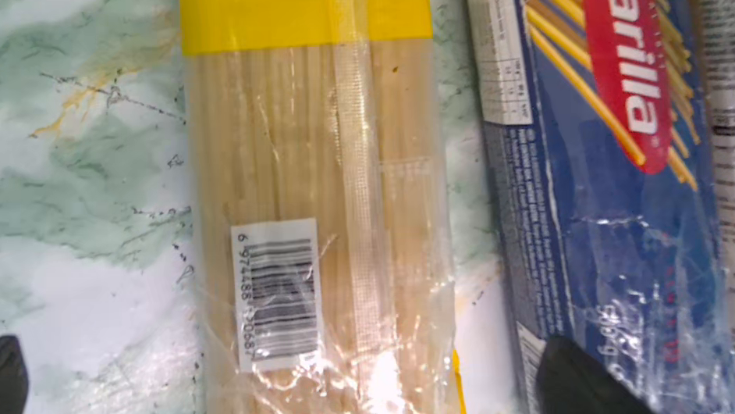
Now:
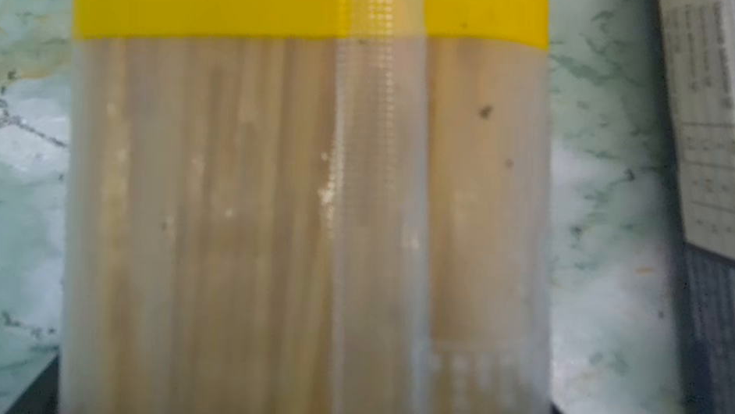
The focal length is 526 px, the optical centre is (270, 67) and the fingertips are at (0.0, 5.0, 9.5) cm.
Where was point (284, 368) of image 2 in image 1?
[323, 182]
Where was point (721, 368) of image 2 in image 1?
[499, 177]
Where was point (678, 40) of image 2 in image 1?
[475, 19]
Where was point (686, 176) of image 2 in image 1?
[482, 88]
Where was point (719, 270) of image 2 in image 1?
[496, 130]
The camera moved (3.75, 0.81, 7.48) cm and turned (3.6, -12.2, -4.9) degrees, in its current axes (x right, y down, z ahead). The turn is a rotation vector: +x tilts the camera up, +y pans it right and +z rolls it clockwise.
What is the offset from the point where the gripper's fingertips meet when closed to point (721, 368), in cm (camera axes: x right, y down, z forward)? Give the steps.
Match in image 1: (499, 177)
Lens distortion: small
Corrected for the turn = (499, 177) rotated by (-3.6, 12.2, 4.9) degrees = (640, 256)
Shift in y = 256 - 368 = -112 px
Pixels from centre = 256 - 67 = 189 px
Depth = (focal length · move down - pixels from centre · move ahead) / shift = (526 · 0.81 - 189 · 7.48) / (-112) = (426.06 - 1413.72) / (-112) = -987.66 / (-112) = 8.8 cm
Right of the camera ≈ 7.5 cm
Down from the camera ≈ 4.7 cm
Offset = (right, down, depth) - fingertips = (7.5, 4.7, 8.8) - (0.0, 5.0, 9.5) = (7.5, -0.3, -0.7) cm
Between the fingers? no
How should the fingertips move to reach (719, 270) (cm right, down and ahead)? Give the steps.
Match in image 1: (496, 130)
Lens distortion: small
Corrected for the turn = (496, 130) rotated by (-3.6, 12.2, 4.9) degrees = (639, 201)
Shift in x = 639 - 719 = -80 px
Pixels from centre = 639 - 270 = 369 px
Depth = (focal length · move right - pixels from centre · move ahead) / shift = (526 · 3.75 - 369 · 7.48) / (-80) = (1972.5 - 2760.12) / (-80) = -787.62 / (-80) = 9.8 cm
Right of the camera ≈ 8.3 cm
Down from the camera ≈ 3.6 cm
Offset = (right, down, depth) - fingertips = (8.3, 3.6, 9.8) - (0.0, 5.0, 9.5) = (8.3, -1.4, 0.3) cm
Between the fingers? no
